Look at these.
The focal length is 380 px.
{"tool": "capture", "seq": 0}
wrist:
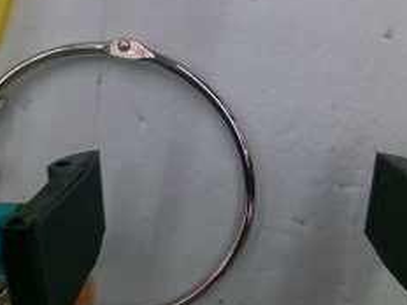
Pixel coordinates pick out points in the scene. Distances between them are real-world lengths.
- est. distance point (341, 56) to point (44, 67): 8.7 cm
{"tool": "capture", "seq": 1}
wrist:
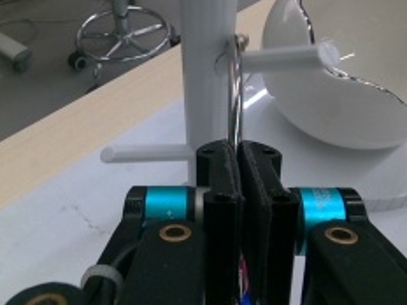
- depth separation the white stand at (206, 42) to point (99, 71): 125.0 cm
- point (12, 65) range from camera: 141.1 cm
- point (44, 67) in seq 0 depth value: 11.3 cm
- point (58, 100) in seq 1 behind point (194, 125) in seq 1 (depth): 113.7 cm
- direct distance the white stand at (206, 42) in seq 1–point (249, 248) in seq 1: 8.2 cm
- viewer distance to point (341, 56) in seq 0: 10.8 cm
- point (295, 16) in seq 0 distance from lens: 10.8 cm
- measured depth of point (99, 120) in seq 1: 34.0 cm
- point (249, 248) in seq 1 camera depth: 8.3 cm
